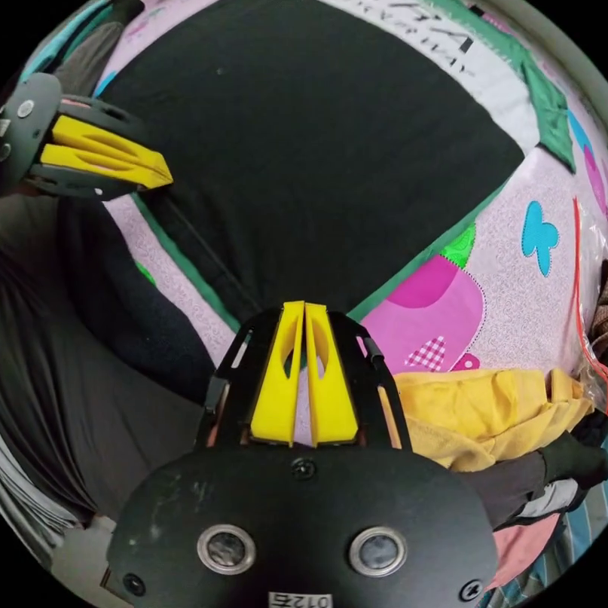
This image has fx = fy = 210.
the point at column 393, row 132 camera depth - 0.17 meters.
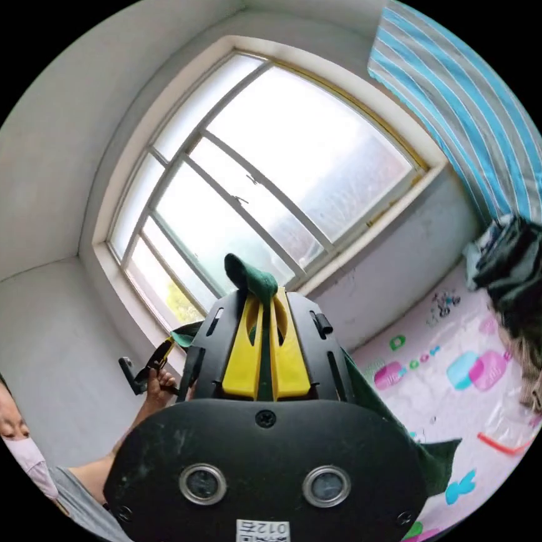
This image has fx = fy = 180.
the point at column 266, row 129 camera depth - 1.09 meters.
